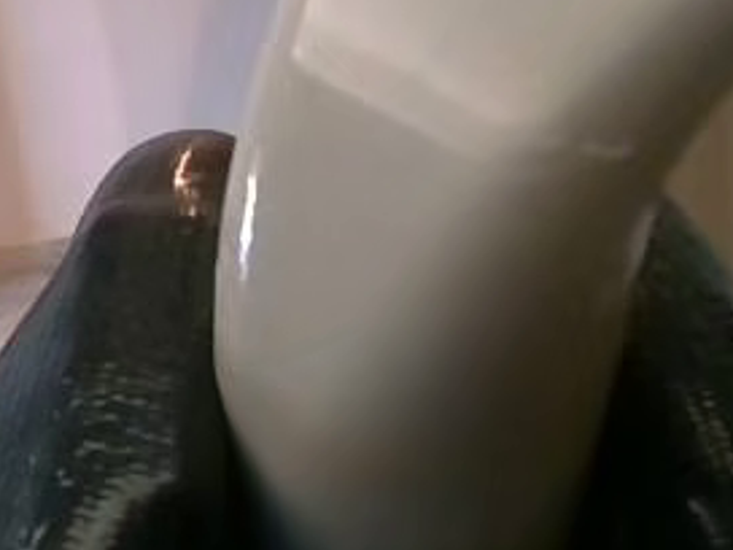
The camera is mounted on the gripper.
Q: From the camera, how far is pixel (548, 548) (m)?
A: About 0.065 m.
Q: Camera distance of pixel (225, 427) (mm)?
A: About 61 mm.
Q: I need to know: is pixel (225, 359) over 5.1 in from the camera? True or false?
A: False.
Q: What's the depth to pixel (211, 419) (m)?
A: About 0.060 m.
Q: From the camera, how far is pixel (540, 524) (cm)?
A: About 6.3 cm.
